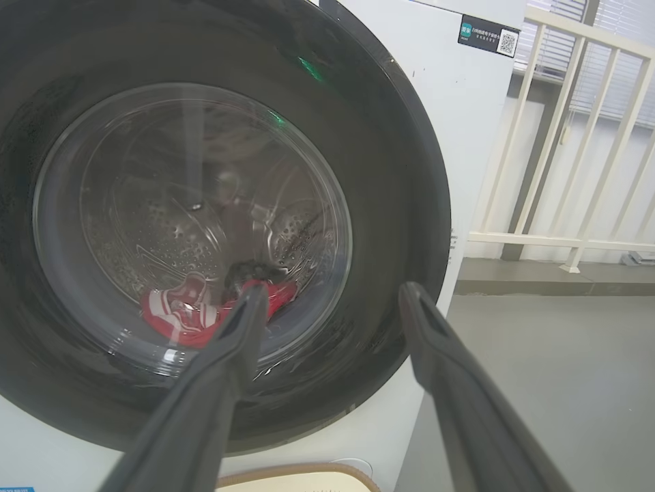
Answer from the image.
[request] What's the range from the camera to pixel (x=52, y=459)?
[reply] 393 mm
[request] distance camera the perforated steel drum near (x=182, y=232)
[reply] 409 mm
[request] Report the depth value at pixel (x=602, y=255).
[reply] 1736 mm
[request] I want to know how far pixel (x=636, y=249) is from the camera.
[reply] 1684 mm
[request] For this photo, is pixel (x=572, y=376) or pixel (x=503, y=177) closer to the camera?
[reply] Pixel (x=572, y=376)
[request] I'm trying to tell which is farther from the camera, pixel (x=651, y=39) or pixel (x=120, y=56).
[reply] Pixel (x=651, y=39)
